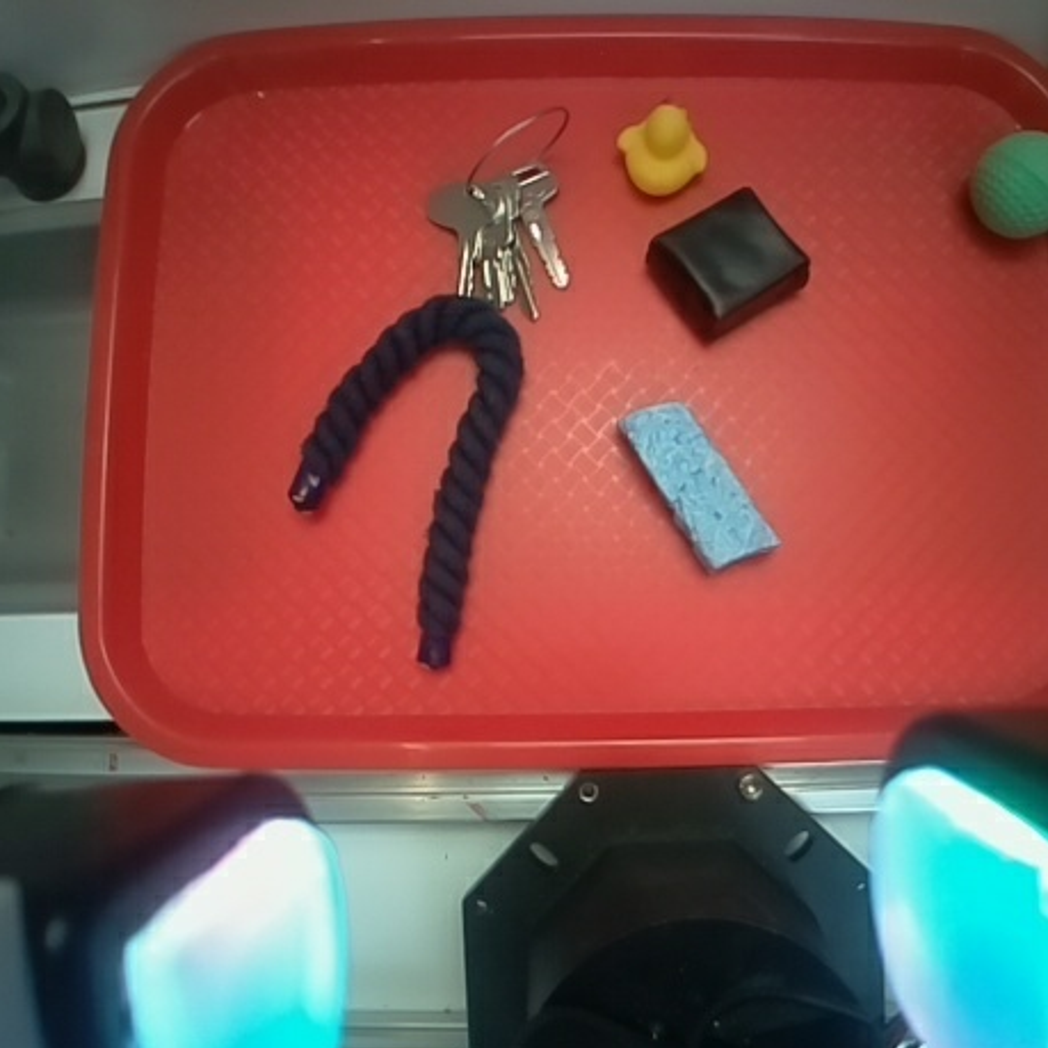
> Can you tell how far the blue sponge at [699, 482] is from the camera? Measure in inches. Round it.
11
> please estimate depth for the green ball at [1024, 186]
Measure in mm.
283
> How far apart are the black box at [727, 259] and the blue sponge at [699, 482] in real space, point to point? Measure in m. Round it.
0.09
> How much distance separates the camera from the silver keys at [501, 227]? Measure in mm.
301
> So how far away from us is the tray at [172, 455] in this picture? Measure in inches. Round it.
12
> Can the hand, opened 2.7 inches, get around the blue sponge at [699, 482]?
yes
